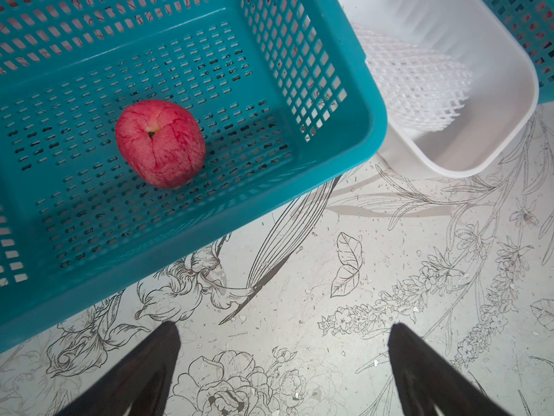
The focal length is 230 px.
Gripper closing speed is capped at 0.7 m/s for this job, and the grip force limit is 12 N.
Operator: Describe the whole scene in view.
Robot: A teal perforated plastic basket holding a single wrinkled, reddish-pink round fruit sits on a white surface printed with line drawings of flowers and leaves. Beside it is a white plastic container with a white mesh-like piece inside, and part of another teal item shows at the top right corner. Two dark gripper fingers reach in from the bottom edge.
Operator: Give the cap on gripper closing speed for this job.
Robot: 0.7 m/s
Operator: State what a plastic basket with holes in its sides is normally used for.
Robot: Holding or storing small items
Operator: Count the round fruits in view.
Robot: There is one round fruit.
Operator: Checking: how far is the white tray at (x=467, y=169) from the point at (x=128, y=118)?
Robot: 29.5 cm
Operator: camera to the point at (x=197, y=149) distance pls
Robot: 20.8 cm
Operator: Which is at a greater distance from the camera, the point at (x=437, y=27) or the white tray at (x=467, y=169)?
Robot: the point at (x=437, y=27)
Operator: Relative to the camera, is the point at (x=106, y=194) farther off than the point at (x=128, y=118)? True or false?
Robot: true
